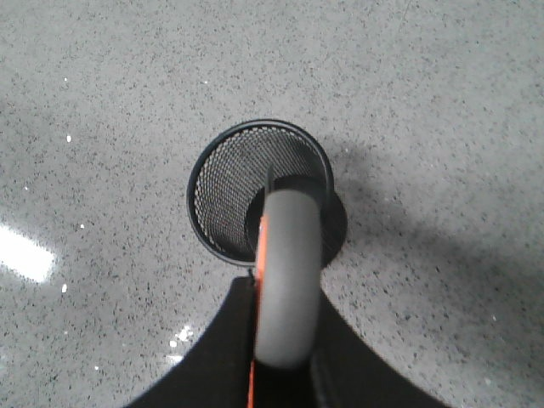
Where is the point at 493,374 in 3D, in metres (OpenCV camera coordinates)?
(0.139, 0.114, 0.268)

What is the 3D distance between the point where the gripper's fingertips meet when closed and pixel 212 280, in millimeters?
227

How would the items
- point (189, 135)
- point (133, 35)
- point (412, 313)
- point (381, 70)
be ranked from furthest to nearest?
point (133, 35) > point (189, 135) > point (381, 70) > point (412, 313)

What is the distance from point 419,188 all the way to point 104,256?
0.271m

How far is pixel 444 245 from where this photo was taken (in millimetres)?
298

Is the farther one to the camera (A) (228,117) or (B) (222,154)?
(A) (228,117)

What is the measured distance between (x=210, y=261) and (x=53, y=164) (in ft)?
0.658

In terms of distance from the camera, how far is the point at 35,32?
0.479 metres

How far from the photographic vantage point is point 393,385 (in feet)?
0.214

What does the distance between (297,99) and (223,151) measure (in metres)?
0.122

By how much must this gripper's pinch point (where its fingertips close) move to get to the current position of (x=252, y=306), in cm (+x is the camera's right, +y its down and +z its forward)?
(-0.6, -0.6, -2.2)

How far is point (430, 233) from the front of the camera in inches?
11.93

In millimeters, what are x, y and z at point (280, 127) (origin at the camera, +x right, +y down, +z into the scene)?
(3, -43, 260)

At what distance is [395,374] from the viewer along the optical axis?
2.71 inches

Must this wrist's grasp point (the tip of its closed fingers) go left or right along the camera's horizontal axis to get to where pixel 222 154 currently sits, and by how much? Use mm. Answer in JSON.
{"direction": "left", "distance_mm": 35}

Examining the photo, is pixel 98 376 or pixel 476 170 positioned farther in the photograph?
pixel 98 376

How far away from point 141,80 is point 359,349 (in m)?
0.398

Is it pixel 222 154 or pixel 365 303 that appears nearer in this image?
pixel 222 154

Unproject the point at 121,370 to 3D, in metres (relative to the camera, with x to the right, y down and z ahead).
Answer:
(-0.122, 0.139, 0.334)

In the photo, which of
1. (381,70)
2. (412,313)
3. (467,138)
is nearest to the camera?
(412,313)

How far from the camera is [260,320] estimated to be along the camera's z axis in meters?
0.078

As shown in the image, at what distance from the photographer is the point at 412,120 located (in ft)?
1.088

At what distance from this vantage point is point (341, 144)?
0.342m

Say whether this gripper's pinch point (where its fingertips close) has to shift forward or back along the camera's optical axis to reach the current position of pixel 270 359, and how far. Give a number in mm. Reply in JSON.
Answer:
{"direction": "back", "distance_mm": 42}

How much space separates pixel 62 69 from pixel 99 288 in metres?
0.245

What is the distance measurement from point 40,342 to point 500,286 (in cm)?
36.7

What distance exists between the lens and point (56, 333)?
359 millimetres
